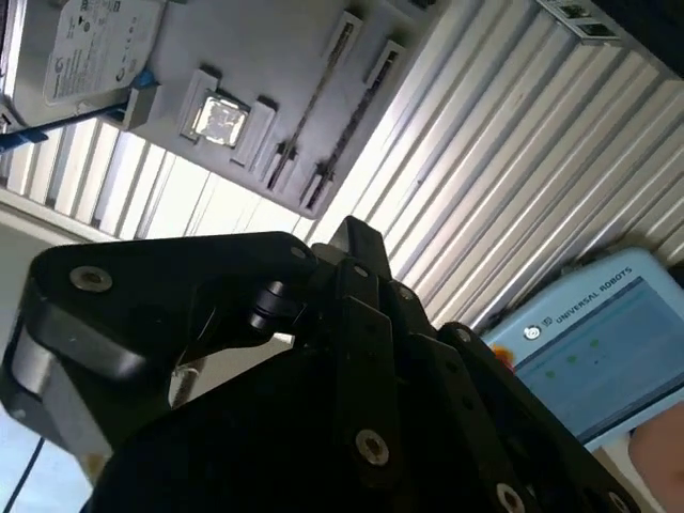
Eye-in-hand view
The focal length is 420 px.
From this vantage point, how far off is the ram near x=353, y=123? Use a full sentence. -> Seen from the camera, the ram near x=353, y=123 lies at a depth of 0.337 m.
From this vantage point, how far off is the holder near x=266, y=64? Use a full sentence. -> Seen from the camera, the holder near x=266, y=64 lies at a depth of 0.316 m.
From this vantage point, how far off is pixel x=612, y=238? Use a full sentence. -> Seen from the camera, pixel x=612, y=238 lies at a depth of 0.402 m.
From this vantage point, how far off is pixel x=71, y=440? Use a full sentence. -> Seen from the camera, pixel x=71, y=440 lies at a depth of 0.066 m.
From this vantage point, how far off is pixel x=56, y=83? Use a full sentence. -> Seen from the camera, pixel x=56, y=83 lies at a depth of 0.217 m.
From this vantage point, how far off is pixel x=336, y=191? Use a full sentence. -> Seen from the camera, pixel x=336, y=191 lies at a depth of 0.369 m.
